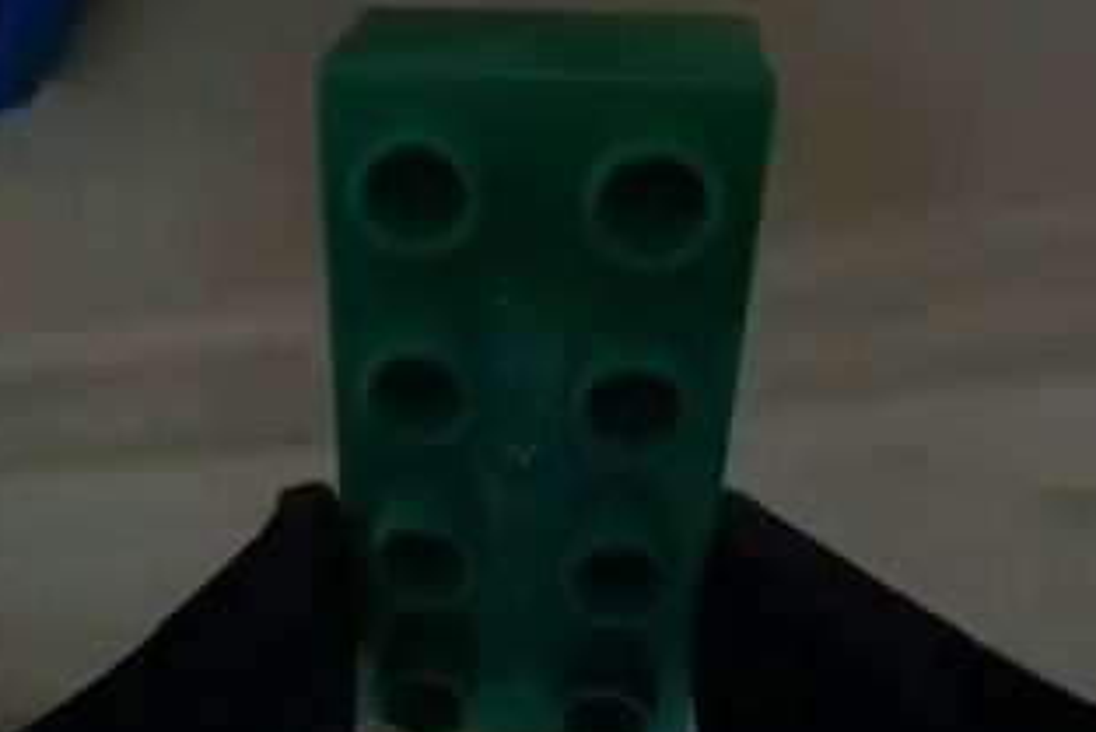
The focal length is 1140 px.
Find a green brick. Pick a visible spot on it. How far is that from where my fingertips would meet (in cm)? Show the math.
Where the fingertips would meet: pixel (536, 554), depth ~ 11.0 cm
Green brick: pixel (544, 138), depth ~ 7.7 cm
Ahead = object depth - fingertip depth = 7.7 - 11.0 = -3.3 cm
Right of the fingertips ~ -0.2 cm
Down from the fingertips ~ -3.4 cm
Distance = sqrt(ahead**2 + right**2 + down**2) = sqrt((-3.3)**2 + (-0.2)**2 + (-3.4)**2) = 4.7 cm
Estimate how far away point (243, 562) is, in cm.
8.7
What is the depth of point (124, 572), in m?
0.190
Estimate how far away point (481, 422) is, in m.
0.089
